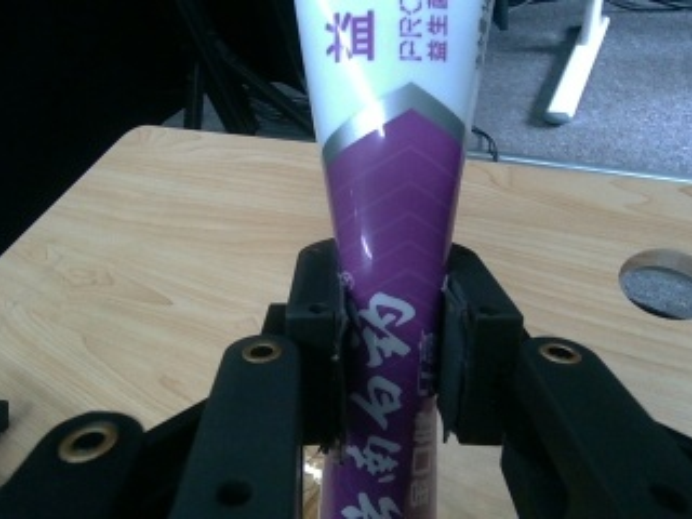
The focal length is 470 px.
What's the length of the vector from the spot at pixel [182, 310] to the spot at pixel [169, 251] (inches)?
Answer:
Straight line: 2.8 in.
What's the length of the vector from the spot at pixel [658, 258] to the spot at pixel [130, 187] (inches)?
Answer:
Straight line: 18.3 in.
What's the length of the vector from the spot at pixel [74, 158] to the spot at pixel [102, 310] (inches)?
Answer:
Straight line: 34.6 in.
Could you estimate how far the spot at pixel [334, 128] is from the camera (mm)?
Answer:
I'd estimate 81 mm.
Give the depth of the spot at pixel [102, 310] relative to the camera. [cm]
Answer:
Roughly 38.1 cm.
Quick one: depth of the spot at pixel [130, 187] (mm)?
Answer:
484 mm.
